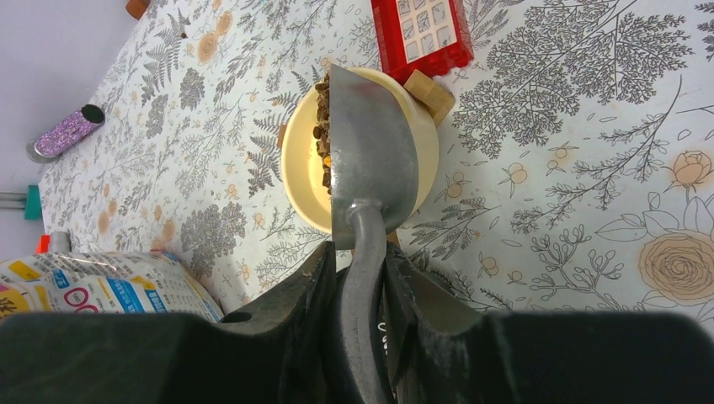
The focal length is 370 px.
**Question:** I'd like the distance from the camera to the spot at (66, 76). I need it in cm. Tell me briefly.
**Answer:** Approximately 63 cm.

**Question:** I'd like the distance from the camera to the spot at (681, 66). I need it in cm. Tell me briefly.
**Answer:** Approximately 21 cm.

**Question:** I'd like the distance from the camera to the spot at (309, 314). I need it in cm. Tell me briefly.
**Answer:** Approximately 8 cm.

**Question:** I'd like the distance from the camera to the spot at (487, 182). I need it in cm. Tell me briefly.
**Answer:** Approximately 27 cm.

**Question:** I'd like the distance from the camera to the spot at (659, 156). I need it in cm. Tell me briefly.
**Answer:** Approximately 22 cm.

